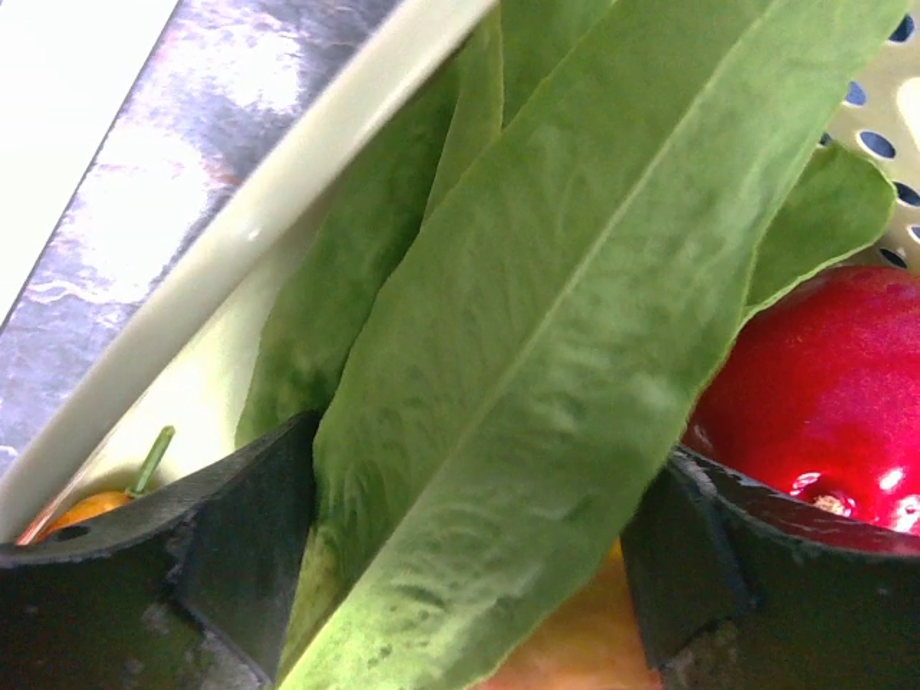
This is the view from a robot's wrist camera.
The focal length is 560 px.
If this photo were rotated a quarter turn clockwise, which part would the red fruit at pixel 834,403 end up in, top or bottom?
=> Bottom.
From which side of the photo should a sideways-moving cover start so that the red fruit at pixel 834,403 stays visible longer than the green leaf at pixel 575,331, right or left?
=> Left.
